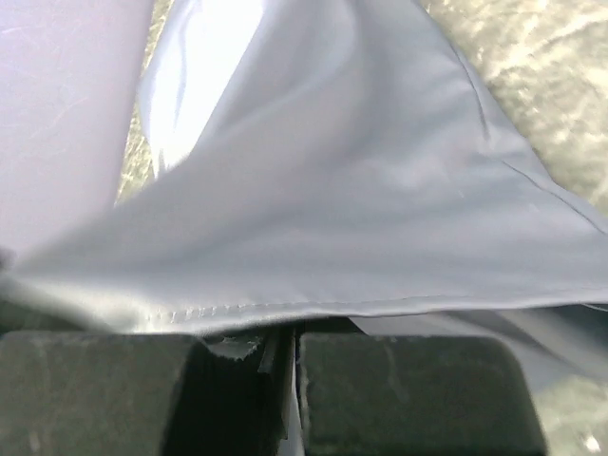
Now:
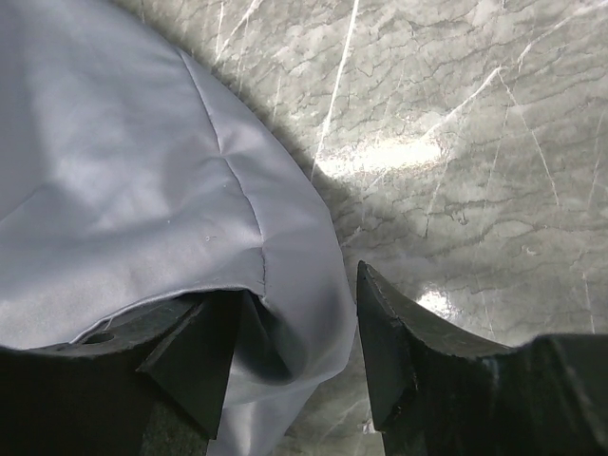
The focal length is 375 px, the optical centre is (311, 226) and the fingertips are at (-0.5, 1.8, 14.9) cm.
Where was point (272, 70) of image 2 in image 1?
[578, 89]
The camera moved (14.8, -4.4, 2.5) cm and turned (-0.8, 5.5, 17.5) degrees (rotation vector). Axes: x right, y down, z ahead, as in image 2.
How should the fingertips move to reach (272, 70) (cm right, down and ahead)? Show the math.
In image 1: (578, 89)
Lens distortion: small
With the camera's turn undone = (578, 89) rotated by (0.8, -5.5, -17.5) degrees = (479, 25)
Disparity in x = 479 - 272 = 207 px
Pixels from centre = 479 - 311 = 168 px
Depth = (focal length · move right - pixels from centre · move ahead) / disparity = (375 · 14.8 - 168 · 2.5) / 207 = (5550 - 420) / 207 = 5130 / 207 = 24.8 cm
Right of the camera = (x - centre x) · depth / focal length = (272 - 311) · 24.8 / 375 = -2.6 cm
Down from the camera = (y - centre y) · depth / focal length = (70 - 226) · 24.8 / 375 = -10.3 cm
Offset = (right, down, depth) - fingertips = (-2.6, -10.3, 24.8) - (-0.5, 1.8, 14.9) = (-2.1, -12.1, 9.9) cm
Would the fingertips close on that exact spot? no
